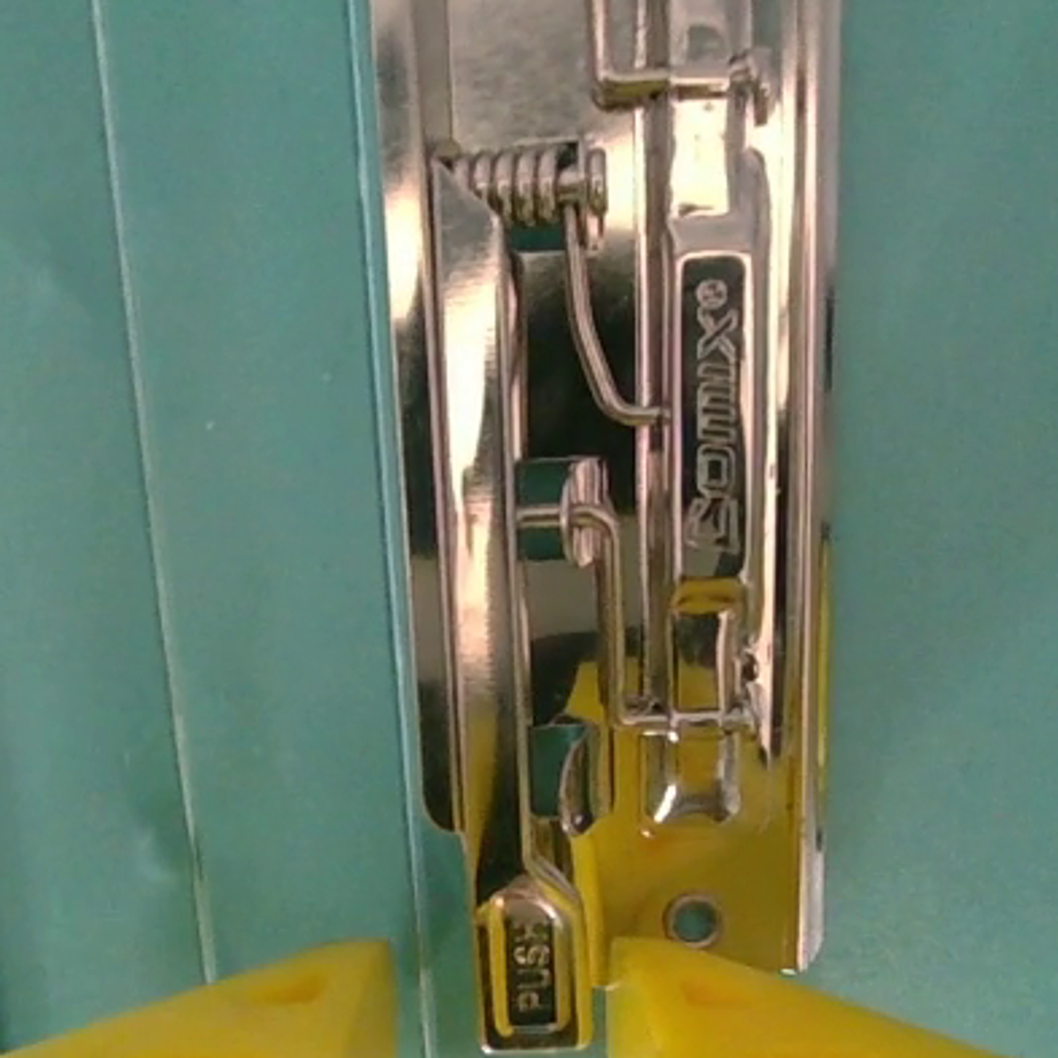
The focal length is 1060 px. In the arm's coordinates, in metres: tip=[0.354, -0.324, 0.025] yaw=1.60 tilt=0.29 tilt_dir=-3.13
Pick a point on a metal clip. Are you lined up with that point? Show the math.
Metal clip: pixel (615, 273)
Going straight down, the gripper lands at: (502, 996)
Offset right in the image ~ 0.009 m
Offset up in the image ~ 0.061 m
Image right, in the arm's axes = (cos(yaw), sin(yaw)) = (cos(1.60), sin(1.60)) = (-0.029, 1.000)
Image up, in the arm's axes = (-sin(yaw), cos(yaw)) = (-1.000, -0.029)
Move = offset right * image right + offset up * image up = 0.009 * (-0.029, 1.000) + 0.061 * (-1.000, -0.029) = (-0.061, 0.007) m
Goal = tip + move = (0.354, -0.324) + (-0.061, 0.007) = (0.293, -0.317) m
Distance to move = sqrt((-0.061)**2 + 0.007**2) = 0.061 m
Lined up (within 0.02 m)? 0.061 >= 0.02, so no
